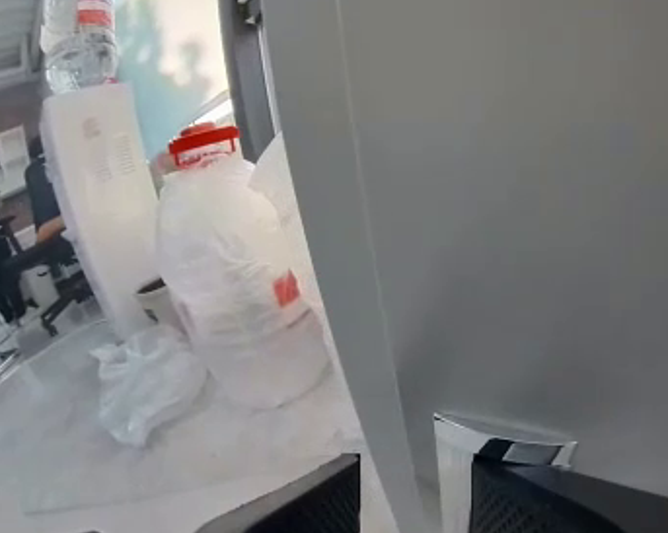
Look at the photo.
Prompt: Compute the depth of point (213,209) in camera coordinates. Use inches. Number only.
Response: 18.4

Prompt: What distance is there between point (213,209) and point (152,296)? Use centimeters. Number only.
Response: 43.6

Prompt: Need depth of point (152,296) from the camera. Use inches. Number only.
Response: 29.7

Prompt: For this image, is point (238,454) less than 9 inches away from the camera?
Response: No.

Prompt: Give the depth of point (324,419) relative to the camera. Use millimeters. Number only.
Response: 497

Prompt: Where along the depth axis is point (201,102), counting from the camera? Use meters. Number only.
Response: 1.319

